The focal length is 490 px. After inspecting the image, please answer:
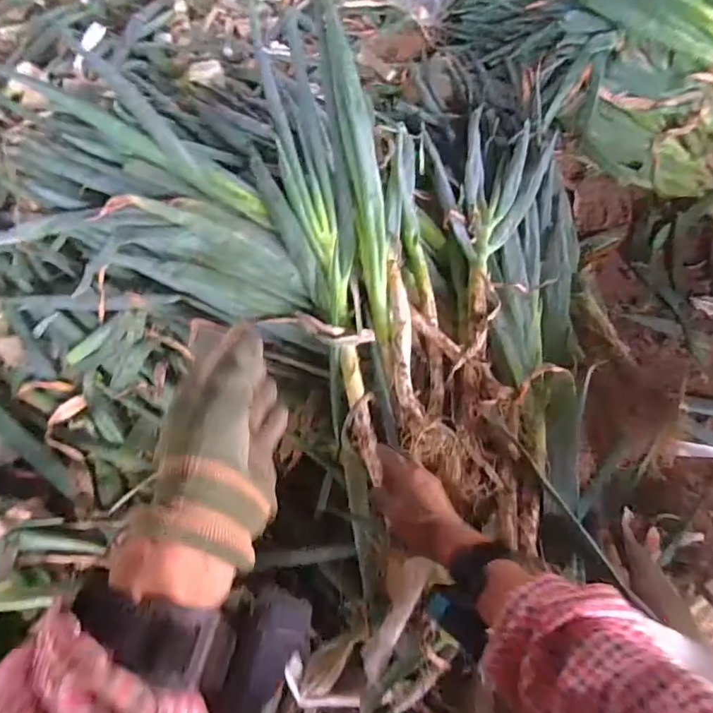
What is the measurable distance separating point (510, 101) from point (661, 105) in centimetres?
31.2

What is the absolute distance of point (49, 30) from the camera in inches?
49.22

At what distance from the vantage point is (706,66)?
1.011 m

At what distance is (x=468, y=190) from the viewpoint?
0.915 meters

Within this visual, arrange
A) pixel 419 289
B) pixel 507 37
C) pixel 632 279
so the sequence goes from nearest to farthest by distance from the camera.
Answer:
pixel 419 289, pixel 632 279, pixel 507 37

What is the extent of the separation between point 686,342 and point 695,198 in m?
0.357

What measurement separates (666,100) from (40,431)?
132.4cm

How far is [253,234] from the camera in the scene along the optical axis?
691mm

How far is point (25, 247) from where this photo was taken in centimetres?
87.6

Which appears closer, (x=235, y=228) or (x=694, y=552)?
(x=235, y=228)

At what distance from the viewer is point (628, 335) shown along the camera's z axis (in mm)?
950

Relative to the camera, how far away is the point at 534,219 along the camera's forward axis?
91.8cm

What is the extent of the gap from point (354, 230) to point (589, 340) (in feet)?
1.355

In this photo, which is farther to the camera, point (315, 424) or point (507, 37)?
point (507, 37)

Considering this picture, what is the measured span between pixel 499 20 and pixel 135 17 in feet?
2.949

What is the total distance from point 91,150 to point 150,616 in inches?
29.76

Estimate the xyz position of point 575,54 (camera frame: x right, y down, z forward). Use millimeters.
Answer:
(476, -657, 1130)

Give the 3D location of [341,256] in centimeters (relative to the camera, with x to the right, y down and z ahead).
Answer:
(-2.3, -14.2, 70.9)

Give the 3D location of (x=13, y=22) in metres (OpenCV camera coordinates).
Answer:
(-0.900, -0.873, 1.279)

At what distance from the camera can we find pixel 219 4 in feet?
4.444

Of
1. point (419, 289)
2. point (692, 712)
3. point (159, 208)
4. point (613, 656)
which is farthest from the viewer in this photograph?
point (419, 289)

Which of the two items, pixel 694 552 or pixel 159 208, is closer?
pixel 159 208

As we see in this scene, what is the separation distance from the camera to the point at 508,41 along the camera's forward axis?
1.219 m
